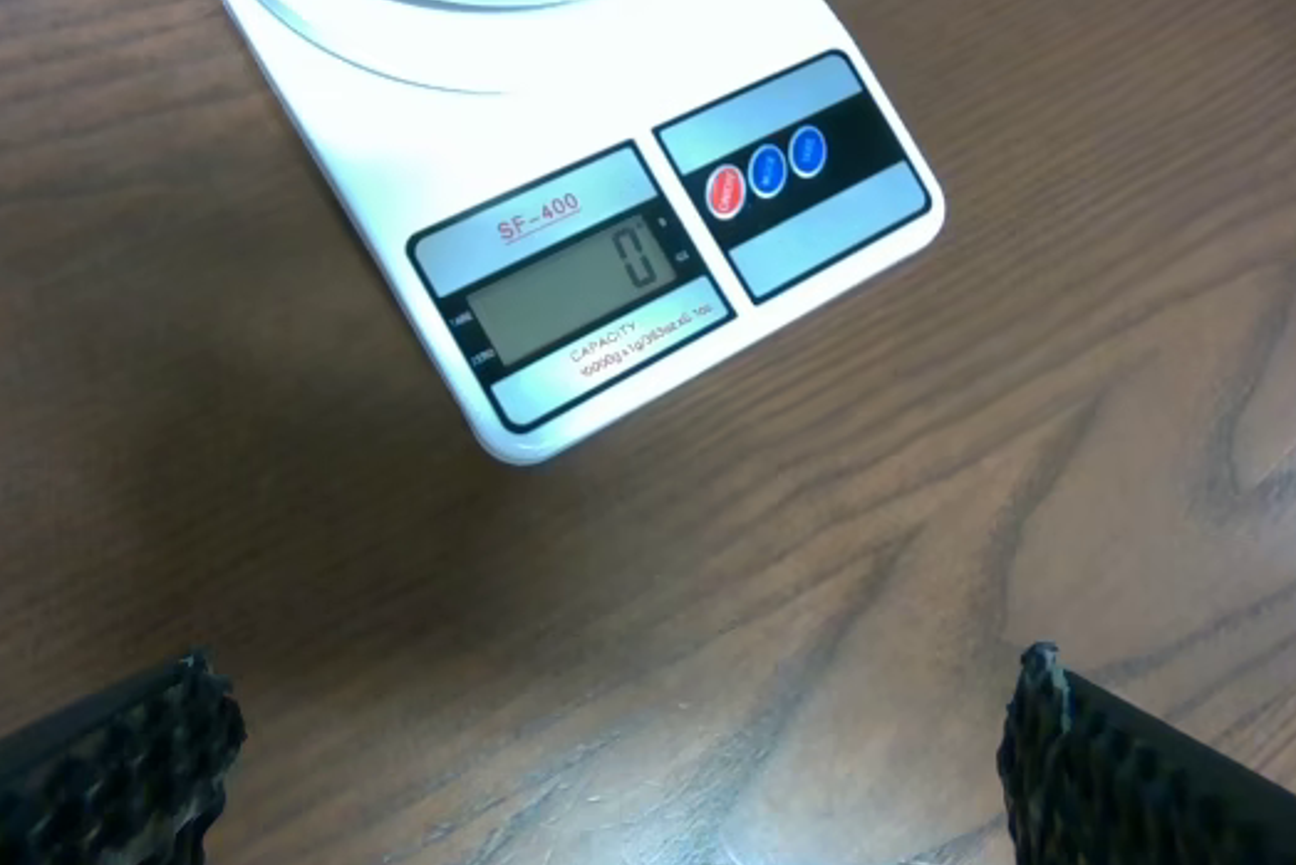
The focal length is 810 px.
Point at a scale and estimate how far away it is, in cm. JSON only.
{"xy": [615, 154], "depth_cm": 21.1}
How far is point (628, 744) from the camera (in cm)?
19.0
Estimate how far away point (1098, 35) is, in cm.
28.1
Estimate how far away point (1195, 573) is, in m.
0.227
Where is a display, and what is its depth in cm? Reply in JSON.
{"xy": [610, 268], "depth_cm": 20.5}
